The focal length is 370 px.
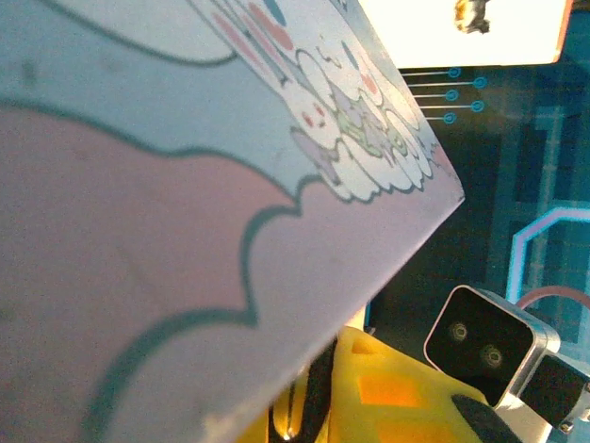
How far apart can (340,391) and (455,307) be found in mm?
127

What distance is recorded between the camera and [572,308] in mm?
523

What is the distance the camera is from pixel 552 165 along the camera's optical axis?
0.531 metres

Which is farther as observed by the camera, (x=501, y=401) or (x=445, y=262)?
(x=445, y=262)

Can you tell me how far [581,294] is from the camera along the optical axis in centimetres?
51.8

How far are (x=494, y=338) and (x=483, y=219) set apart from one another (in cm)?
46.8

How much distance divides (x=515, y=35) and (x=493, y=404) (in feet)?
1.257

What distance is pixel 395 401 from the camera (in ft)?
0.208

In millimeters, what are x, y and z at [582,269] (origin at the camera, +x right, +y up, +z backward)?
(410, -68, -516)

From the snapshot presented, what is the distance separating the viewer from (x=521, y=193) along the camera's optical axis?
0.548 m

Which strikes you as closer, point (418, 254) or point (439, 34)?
point (439, 34)

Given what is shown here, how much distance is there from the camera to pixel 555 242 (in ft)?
1.739

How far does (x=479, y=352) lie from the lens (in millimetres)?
160

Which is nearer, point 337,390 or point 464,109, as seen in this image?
point 337,390

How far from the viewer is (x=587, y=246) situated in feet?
1.684

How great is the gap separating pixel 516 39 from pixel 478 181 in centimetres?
23.9

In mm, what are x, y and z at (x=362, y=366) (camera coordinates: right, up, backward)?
(13, -29, -72)
